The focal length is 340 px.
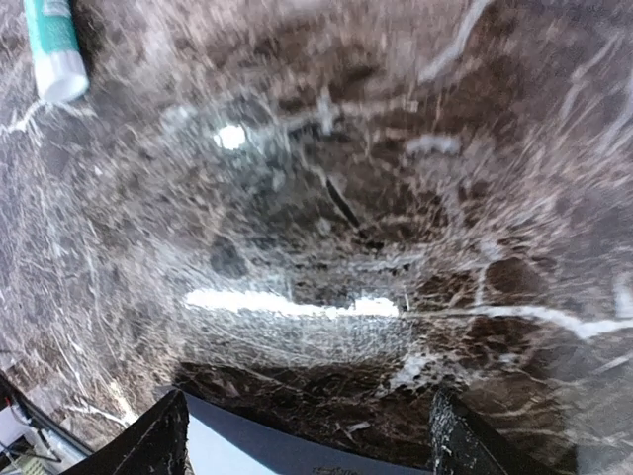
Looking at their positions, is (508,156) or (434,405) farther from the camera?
(434,405)

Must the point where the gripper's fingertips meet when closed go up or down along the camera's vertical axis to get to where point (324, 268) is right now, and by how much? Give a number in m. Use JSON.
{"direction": "up", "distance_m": 0.042}

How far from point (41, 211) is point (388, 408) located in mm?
221

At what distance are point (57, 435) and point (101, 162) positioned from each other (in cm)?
48.3

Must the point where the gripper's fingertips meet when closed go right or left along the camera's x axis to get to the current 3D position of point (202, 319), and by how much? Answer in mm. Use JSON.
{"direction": "left", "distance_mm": 45}

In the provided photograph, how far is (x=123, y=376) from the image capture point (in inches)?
7.27

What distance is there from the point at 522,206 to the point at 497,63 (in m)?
0.040

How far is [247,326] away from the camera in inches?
5.08

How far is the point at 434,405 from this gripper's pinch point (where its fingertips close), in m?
0.043

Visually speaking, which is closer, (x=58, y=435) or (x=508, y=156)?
(x=508, y=156)

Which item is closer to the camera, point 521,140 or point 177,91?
point 521,140

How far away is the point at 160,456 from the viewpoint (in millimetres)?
77

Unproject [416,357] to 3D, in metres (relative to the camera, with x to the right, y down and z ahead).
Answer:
(0.038, 0.041, 0.107)

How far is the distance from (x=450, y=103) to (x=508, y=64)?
21 mm

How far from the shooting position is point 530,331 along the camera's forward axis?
0.090 metres

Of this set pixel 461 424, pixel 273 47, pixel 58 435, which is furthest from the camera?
pixel 58 435

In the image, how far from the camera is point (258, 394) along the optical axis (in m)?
0.141

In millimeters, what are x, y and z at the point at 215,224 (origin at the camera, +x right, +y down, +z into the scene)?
(-33, -5, 119)

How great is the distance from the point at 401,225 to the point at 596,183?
0.202ft

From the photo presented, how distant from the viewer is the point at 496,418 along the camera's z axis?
0.340ft

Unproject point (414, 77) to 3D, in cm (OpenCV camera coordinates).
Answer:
(2.9, -4.4, 8.2)

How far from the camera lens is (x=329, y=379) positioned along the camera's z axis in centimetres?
12.3

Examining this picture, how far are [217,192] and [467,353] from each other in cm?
10.2

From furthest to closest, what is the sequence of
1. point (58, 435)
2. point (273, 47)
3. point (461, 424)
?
point (58, 435), point (273, 47), point (461, 424)

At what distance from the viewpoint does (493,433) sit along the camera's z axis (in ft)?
0.208

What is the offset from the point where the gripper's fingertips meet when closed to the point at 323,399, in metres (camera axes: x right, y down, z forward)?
(0.006, 0.014, 0.034)

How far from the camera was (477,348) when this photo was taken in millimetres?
99
